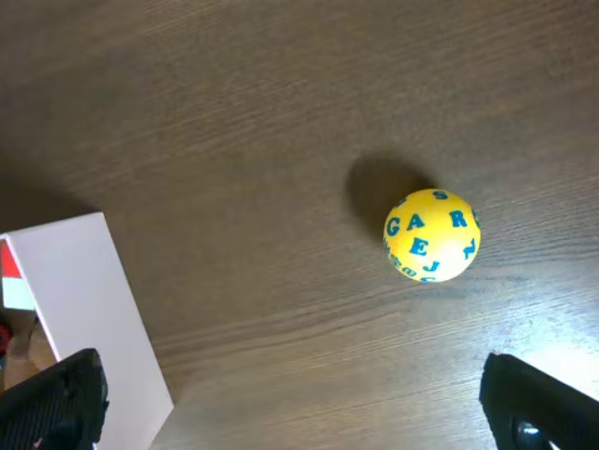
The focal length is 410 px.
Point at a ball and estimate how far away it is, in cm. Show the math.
Pixel: (431, 239)
Endpoints: (384, 235), (479, 235)
Apparent size = 479 − 384 = 95 px
Physical size ≈ 6.2 cm
Distance = focal length × physical size ÷ apparent size = 410 × 6.2 ÷ 95 = 26.8 cm
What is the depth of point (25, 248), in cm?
24.6
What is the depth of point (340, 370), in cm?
34.7
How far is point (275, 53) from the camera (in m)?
0.312
